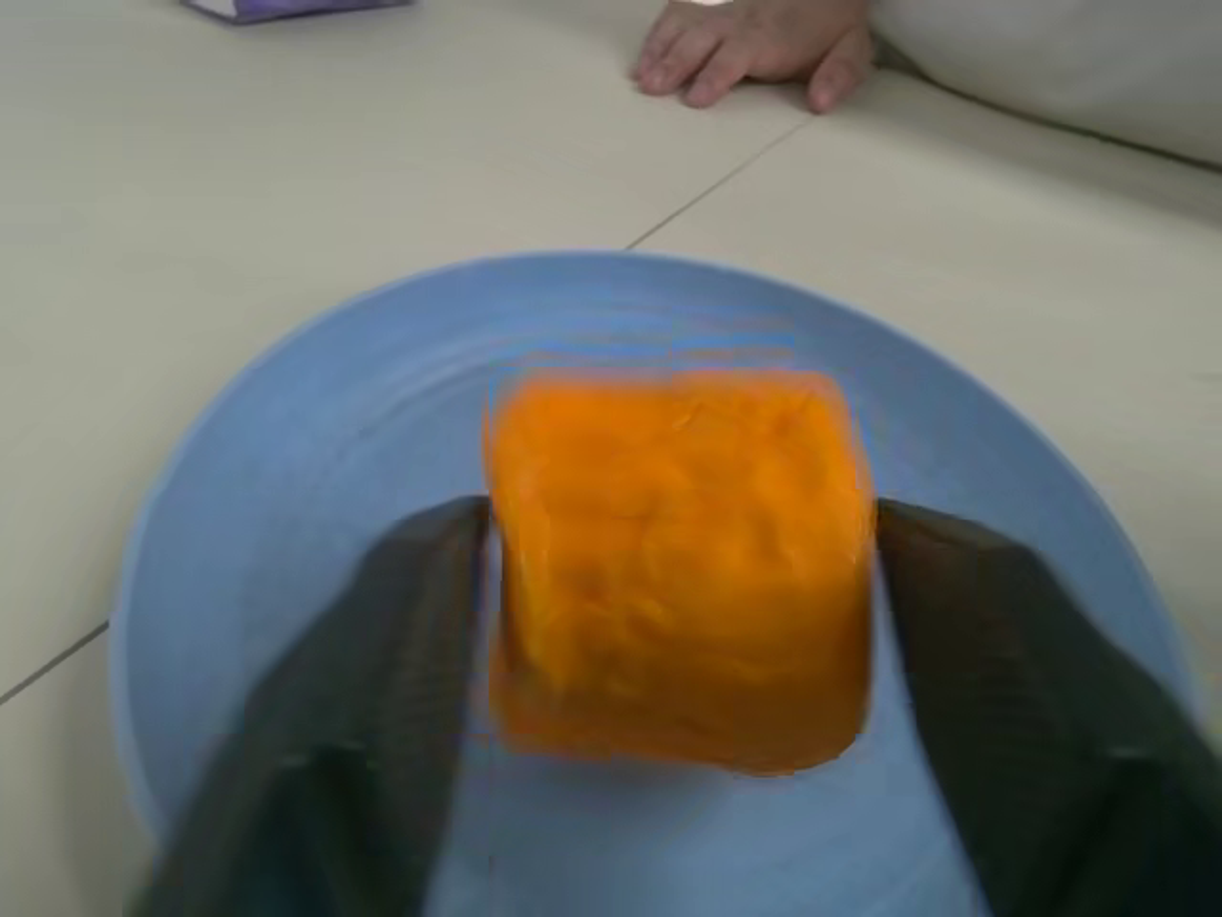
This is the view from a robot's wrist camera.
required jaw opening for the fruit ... 4.4 cm
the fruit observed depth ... 8.9 cm
